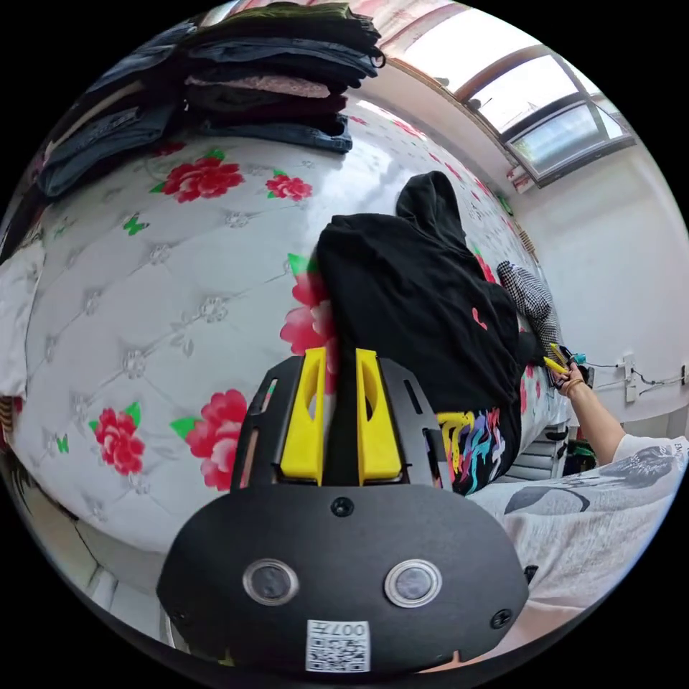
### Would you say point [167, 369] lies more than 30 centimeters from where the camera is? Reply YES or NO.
NO.

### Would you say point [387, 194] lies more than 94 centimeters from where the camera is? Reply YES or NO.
NO.

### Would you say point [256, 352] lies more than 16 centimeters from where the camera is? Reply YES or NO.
YES.

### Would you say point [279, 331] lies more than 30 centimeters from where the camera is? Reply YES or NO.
NO.

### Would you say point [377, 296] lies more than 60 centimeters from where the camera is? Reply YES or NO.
NO.

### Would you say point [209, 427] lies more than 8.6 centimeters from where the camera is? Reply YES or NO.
YES.

